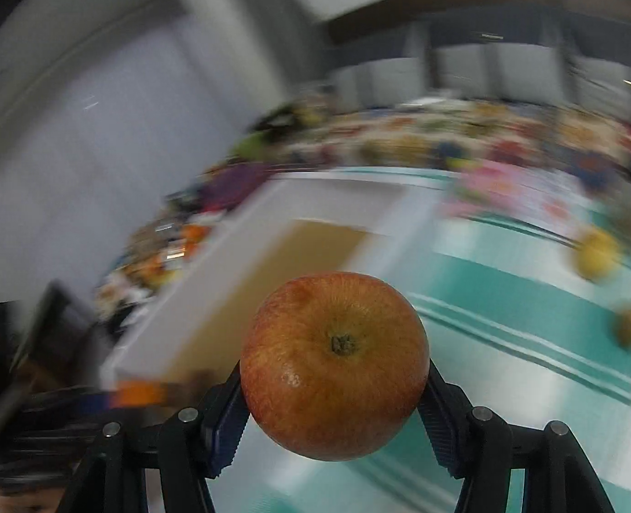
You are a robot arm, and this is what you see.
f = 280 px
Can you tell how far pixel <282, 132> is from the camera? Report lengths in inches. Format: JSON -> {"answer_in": 59.1}
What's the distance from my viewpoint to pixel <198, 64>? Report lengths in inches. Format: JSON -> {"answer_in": 91.9}
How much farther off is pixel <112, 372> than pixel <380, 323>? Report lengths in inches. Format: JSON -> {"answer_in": 10.8}
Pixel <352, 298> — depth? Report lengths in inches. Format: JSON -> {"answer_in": 3.2}
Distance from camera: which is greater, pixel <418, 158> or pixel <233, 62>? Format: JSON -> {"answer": "pixel <233, 62>"}
